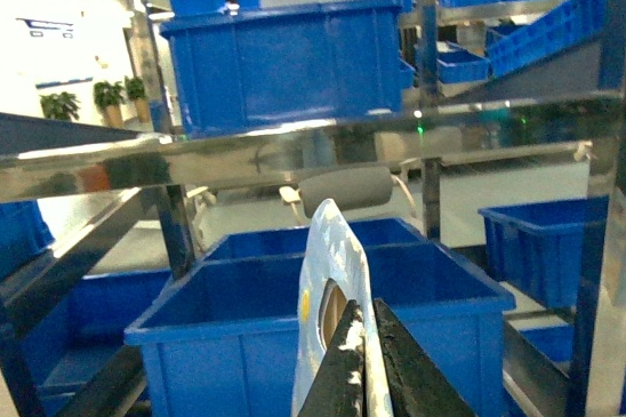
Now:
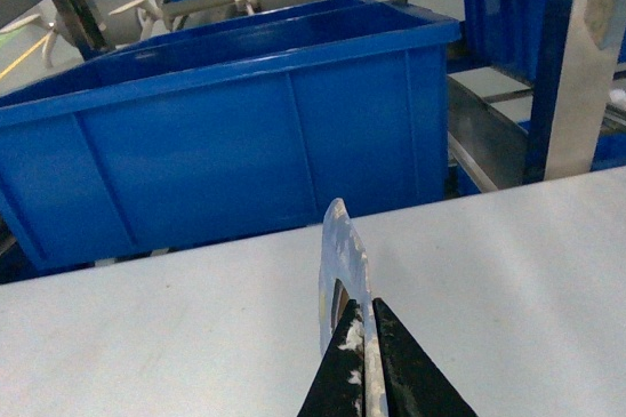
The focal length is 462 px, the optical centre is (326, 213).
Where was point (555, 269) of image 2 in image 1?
out of view
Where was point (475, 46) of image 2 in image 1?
[495, 264]
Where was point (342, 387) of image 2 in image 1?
on the gripper
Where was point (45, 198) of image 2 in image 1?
[192, 394]
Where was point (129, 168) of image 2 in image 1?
[265, 378]
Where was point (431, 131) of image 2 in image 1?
[494, 369]
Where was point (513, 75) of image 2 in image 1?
[532, 297]
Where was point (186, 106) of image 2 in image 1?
hidden
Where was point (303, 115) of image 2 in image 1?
hidden
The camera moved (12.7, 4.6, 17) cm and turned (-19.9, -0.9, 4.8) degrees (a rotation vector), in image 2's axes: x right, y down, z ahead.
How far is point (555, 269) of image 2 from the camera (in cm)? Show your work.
In image 1: out of view, so can't triangulate
Depth by eye ~ 31.6 cm
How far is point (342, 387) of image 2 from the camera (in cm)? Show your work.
In image 1: it moves with the camera, so can't triangulate
Depth by eye ~ 7.1 cm
